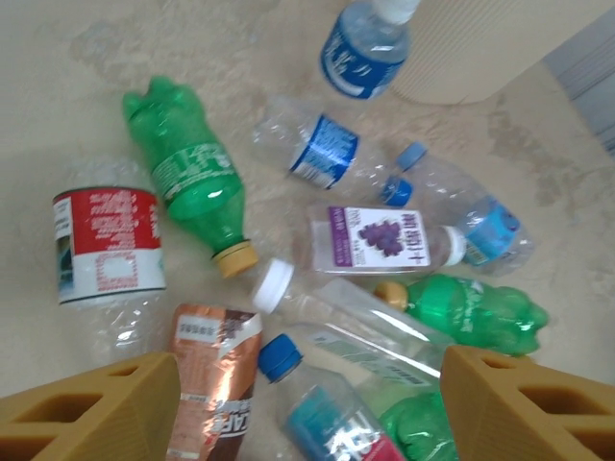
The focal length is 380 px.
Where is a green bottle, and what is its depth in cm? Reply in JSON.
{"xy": [197, 181], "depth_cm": 25.9}
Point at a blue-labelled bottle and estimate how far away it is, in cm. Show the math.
Position in the image: (366, 50)
Edge pixels: (328, 38), (408, 53)
Apparent size = √((408 - 328)² + (53 - 38)²) = 81 px
True size ≈ 6.4 cm
Distance from the camera = focal length × true size / apparent size = 380 × 6.4 / 81 = 30.0 cm
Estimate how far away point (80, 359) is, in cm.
25.0
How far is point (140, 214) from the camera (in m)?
0.23
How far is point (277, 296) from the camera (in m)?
0.26
